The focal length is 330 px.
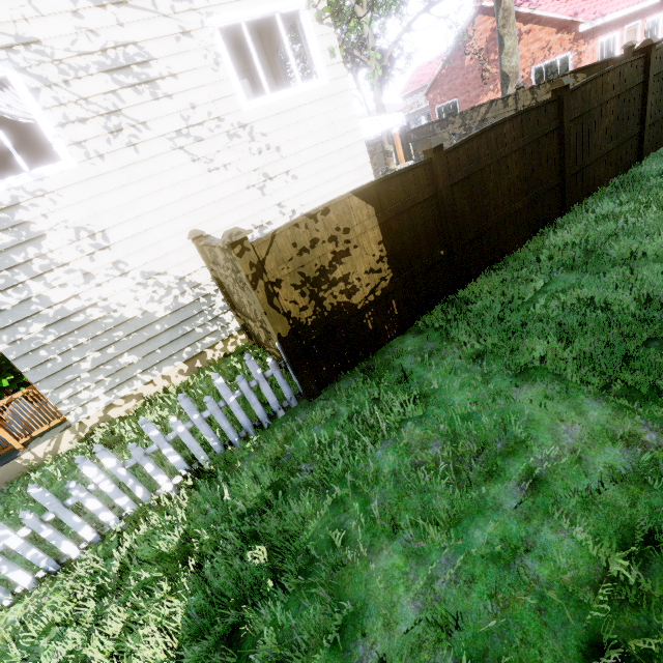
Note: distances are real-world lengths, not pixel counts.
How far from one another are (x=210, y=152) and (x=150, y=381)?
14.9 ft

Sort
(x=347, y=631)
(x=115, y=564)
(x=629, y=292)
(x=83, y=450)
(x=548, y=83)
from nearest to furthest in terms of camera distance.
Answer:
1. (x=347, y=631)
2. (x=115, y=564)
3. (x=629, y=292)
4. (x=83, y=450)
5. (x=548, y=83)

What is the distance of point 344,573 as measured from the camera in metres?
2.76

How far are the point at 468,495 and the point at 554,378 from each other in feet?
6.00

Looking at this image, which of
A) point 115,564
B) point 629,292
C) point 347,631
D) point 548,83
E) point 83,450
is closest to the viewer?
point 347,631

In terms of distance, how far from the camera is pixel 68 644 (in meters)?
2.99

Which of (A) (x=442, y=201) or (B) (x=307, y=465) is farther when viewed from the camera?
(A) (x=442, y=201)

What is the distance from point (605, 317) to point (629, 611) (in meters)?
3.18

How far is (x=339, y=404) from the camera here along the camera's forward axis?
4.57 meters

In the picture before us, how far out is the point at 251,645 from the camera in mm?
2598

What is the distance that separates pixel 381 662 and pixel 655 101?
39.7 ft

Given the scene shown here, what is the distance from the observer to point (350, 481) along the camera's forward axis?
3.48m

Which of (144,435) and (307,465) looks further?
(144,435)

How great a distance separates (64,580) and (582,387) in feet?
18.9

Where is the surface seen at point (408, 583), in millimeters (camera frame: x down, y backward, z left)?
(1932, -2539, -591)

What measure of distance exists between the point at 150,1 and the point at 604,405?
8308mm

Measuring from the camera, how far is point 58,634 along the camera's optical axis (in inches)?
122

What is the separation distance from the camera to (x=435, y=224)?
532 centimetres

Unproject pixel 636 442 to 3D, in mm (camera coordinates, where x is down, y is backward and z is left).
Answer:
(948, -2822, -2597)

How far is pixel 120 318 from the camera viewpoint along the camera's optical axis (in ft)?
19.9

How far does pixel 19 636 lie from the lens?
3293 millimetres

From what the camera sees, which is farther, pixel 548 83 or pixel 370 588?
pixel 548 83

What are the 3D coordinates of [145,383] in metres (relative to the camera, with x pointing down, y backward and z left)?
(1.04, -6.57, 3.69)
